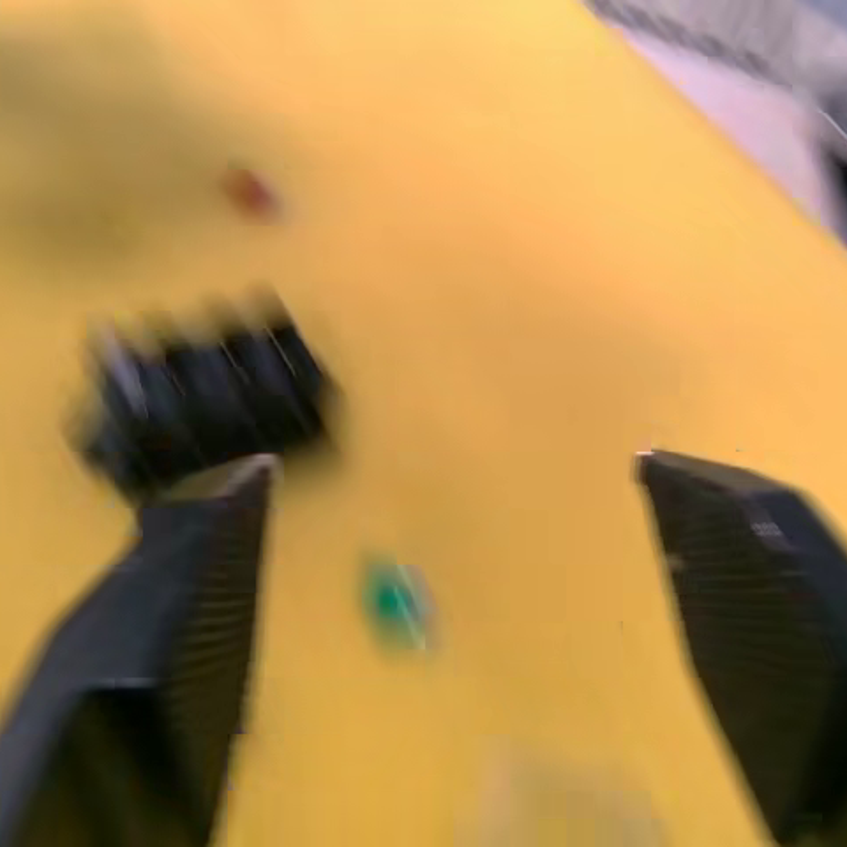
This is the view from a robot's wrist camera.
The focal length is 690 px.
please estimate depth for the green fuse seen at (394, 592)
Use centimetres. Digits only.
19

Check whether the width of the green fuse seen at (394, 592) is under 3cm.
yep

